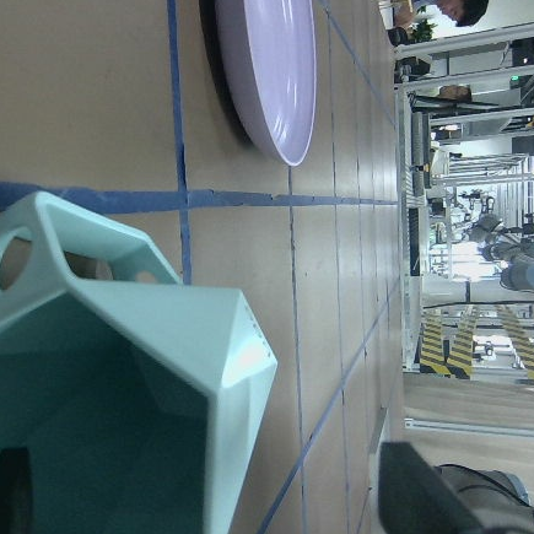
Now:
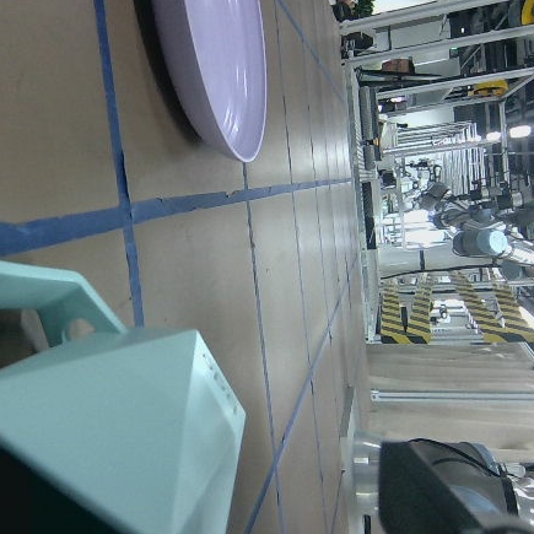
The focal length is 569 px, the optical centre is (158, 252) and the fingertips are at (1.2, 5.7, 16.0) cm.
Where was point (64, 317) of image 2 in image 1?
[132, 269]
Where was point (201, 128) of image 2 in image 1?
[252, 131]
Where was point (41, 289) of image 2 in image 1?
[118, 241]
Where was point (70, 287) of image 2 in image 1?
[140, 244]
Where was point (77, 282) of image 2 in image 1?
[146, 241]
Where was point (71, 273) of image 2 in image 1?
[141, 232]
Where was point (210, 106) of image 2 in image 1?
[262, 111]
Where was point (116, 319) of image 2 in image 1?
[175, 275]
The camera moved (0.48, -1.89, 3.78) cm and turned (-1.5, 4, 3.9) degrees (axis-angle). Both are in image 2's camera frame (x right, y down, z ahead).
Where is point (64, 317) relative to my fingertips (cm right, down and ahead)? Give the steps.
In image 1: (132, 269)
Lens distortion: small
With the camera's turn undone = (132, 269) rotated by (1.5, -4, -3.9) degrees = (93, 257)
Shift in y = 257 - 317 = -60 px
Pixels from centre = 257 - 252 = 5 px
Depth = (focal length · move down - pixels from centre · move ahead) / shift = (569 · (-1.89) - 5 · 3.78) / (-60) = (-1075.41 - 18.9) / (-60) = -1094.31 / (-60) = 18.2 cm
Right of the camera = (x - centre x) · depth / focal length = (64 - 158) · 18.2 / 569 = -3.0 cm
Down from the camera = (y - centre y) · depth / focal length = (317 - 252) · 18.2 / 569 = 2.1 cm
Offset = (right, down, depth) - fingertips = (-3.0, 2.1, 18.2) - (1.2, 5.7, 16.0) = (-4.2, -3.6, 2.2) cm
Would the fingertips close on that exact spot? no
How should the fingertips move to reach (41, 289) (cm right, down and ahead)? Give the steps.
In image 1: (118, 241)
Lens distortion: small
With the camera's turn undone = (118, 241) rotated by (1.5, -4, -3.9) degrees = (77, 230)
Shift in y = 230 - 289 = -59 px
Pixels from centre = 230 - 252 = -22 px
Depth = (focal length · move down - pixels from centre · move ahead) / shift = (569 · (-1.89) - (-22) · 3.78) / (-59) = (-1075.41 - (-83.16)) / (-59) = -992.25 / (-59) = 16.8 cm
Right of the camera = (x - centre x) · depth / focal length = (41 - 158) · 16.8 / 569 = -3.5 cm
Down from the camera = (y - centre y) · depth / focal length = (289 - 252) · 16.8 / 569 = 1.1 cm
Offset = (right, down, depth) - fingertips = (-3.5, 1.1, 16.8) - (1.2, 5.7, 16.0) = (-4.7, -4.6, 0.8) cm
Would the fingertips close on that exact spot? no
